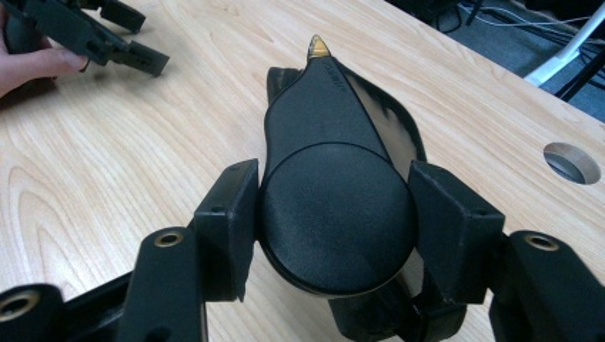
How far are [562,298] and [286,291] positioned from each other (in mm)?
175

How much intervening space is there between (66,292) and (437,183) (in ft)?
0.76

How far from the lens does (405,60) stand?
14.44 inches

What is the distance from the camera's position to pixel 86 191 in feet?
0.78

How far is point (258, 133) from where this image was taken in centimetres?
28.5

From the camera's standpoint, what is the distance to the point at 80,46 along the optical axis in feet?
0.83

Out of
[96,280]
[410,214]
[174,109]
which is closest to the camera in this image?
[410,214]

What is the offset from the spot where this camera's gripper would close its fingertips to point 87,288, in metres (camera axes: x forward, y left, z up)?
(0.087, 0.147, -0.070)

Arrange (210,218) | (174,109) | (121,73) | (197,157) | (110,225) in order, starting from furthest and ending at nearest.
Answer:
1. (121,73)
2. (174,109)
3. (197,157)
4. (110,225)
5. (210,218)

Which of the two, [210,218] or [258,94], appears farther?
[258,94]

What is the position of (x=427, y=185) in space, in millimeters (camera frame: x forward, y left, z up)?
(86, -35, -4)

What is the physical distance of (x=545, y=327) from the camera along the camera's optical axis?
1.99 inches

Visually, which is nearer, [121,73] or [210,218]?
[210,218]

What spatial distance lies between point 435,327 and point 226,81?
0.934 feet

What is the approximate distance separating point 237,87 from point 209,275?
27.4cm

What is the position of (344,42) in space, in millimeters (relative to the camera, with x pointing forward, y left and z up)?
(380, -52, 158)

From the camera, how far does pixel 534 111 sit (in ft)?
1.08

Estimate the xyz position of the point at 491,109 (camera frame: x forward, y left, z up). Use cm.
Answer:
(32.8, -20.2, 6.6)

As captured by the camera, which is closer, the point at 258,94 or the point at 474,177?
the point at 474,177

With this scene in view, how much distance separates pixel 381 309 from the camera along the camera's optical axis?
13.9 cm

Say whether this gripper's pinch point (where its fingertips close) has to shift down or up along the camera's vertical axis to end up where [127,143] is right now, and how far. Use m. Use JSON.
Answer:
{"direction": "up", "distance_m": 0.030}

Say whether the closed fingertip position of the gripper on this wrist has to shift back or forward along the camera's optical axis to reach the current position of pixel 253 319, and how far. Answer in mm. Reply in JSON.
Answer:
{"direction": "forward", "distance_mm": 83}

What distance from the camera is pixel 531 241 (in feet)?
0.22

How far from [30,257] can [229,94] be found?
0.20m

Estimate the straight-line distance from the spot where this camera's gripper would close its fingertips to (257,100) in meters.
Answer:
0.22

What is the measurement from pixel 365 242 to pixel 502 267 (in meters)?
0.03

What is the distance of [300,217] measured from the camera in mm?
89
